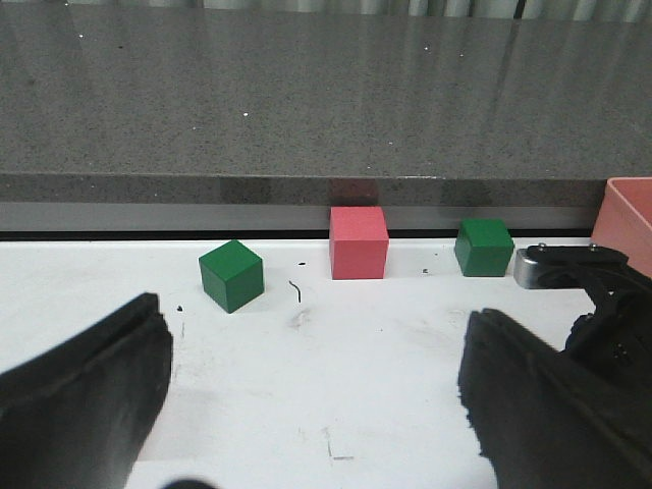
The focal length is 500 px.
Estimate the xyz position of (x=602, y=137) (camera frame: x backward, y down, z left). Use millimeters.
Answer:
(-667, -112, -365)

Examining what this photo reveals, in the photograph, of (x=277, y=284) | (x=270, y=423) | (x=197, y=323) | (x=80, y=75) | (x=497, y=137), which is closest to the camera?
(x=270, y=423)

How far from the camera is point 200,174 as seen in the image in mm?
562

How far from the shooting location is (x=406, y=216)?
615mm

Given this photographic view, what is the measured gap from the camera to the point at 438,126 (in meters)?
0.675

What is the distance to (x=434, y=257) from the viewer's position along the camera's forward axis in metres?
0.609

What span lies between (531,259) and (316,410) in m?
0.226

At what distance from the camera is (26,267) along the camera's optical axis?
57.0cm

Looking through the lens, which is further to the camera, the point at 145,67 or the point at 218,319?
the point at 145,67

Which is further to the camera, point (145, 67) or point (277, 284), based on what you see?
point (145, 67)

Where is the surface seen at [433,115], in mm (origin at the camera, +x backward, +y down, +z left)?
(-699, -148, -149)

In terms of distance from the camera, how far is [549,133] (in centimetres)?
66.9

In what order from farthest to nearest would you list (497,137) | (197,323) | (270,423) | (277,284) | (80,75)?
(80,75), (497,137), (277,284), (197,323), (270,423)

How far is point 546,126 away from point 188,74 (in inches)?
20.80

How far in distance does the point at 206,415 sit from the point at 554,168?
47.1 centimetres

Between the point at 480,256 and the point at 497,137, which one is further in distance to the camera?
the point at 497,137

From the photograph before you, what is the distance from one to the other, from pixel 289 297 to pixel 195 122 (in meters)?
0.272

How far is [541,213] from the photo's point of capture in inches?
24.39

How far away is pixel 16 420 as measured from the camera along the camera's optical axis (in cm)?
6.4

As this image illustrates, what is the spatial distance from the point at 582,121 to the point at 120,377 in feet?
2.444

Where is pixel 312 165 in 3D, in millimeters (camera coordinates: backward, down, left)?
(-585, -66, 17)

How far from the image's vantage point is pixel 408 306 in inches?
21.45

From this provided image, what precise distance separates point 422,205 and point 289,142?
0.597 ft
